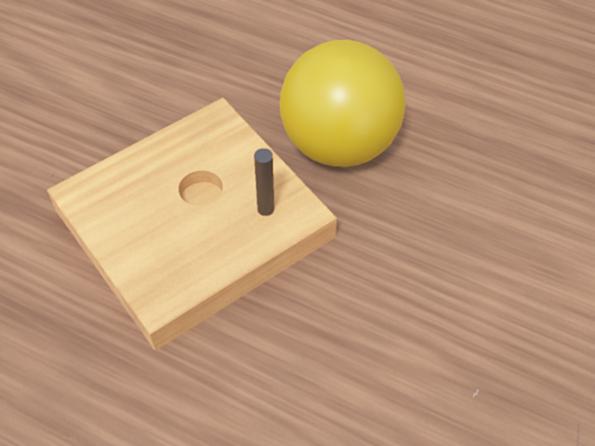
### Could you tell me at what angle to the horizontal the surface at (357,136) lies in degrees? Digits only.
74

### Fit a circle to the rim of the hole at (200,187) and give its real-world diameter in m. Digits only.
0.015

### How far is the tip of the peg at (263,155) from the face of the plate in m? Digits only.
0.027

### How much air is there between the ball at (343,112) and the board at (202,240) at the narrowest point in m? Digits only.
0.007

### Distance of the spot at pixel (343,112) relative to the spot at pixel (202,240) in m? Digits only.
0.060

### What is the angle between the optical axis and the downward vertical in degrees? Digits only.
35

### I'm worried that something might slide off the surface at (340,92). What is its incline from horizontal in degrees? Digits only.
36

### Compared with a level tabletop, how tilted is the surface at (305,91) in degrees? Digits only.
48

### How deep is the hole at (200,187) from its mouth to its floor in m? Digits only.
0.006

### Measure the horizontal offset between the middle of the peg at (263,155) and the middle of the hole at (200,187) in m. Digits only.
0.023

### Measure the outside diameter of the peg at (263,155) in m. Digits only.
0.006

